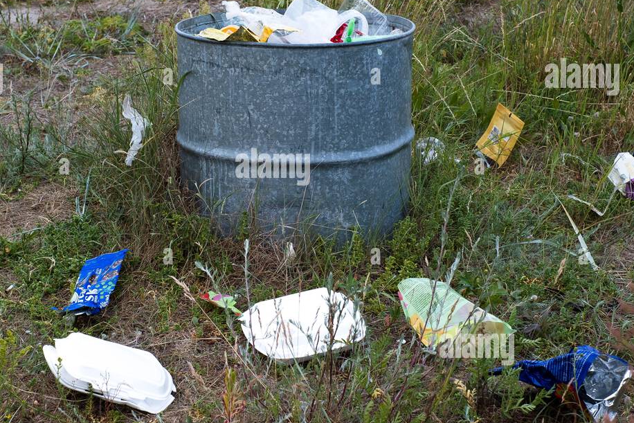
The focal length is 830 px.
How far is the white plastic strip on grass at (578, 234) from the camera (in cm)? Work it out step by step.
Endpoints: (558, 200), (595, 270)
True size ≈ 30.0 cm
Size in pixels = √((595 - 558)² + (270 - 200)²) = 79 px
Distance = focal length × true size / size in pixels = 830 × 30.0 / 79 = 315.2 cm
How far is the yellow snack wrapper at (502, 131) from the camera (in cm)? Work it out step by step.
Endpoints: (513, 112), (487, 158)
True size ≈ 24.3 cm
Size in pixels = √((513 - 487)² + (158 - 112)²) = 53 px
Distance = focal length × true size / size in pixels = 830 × 24.3 / 53 = 380.5 cm
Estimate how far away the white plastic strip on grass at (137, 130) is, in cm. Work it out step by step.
Endpoints: (126, 94), (131, 165)
True size ≈ 28.5 cm
Size in pixels = √((131 - 126)² + (165 - 94)²) = 71 px
Distance = focal length × true size / size in pixels = 830 × 28.5 / 71 = 333.2 cm
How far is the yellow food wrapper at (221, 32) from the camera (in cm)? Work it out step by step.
Endpoints: (198, 35), (243, 29)
True size ≈ 16.2 cm
Size in pixels = √((243 - 198)² + (35 - 29)²) = 45 px
Distance = focal length × true size / size in pixels = 830 × 16.2 / 45 = 298.8 cm
